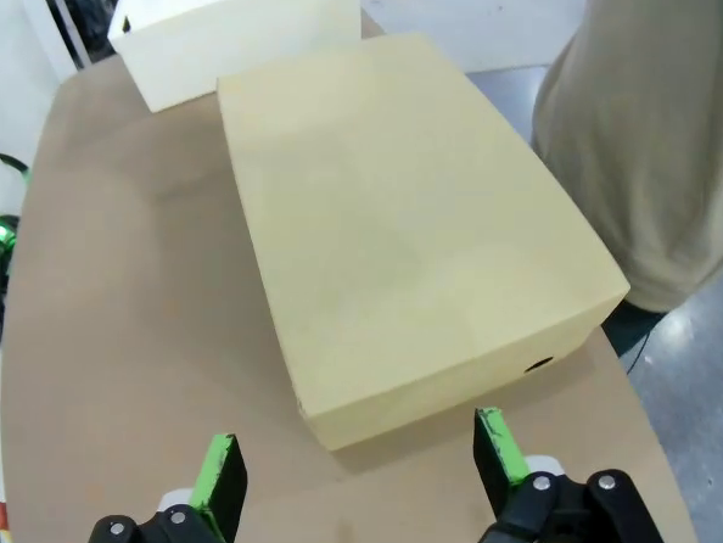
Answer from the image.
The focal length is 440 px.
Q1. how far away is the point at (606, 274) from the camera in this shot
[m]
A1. 0.252 meters

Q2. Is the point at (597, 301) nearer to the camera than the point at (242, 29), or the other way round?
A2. The point at (597, 301)

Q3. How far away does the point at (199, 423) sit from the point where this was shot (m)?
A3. 0.335 meters

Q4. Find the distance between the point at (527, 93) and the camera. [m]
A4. 2.130 meters

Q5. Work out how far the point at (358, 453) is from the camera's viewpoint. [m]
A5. 0.318 meters

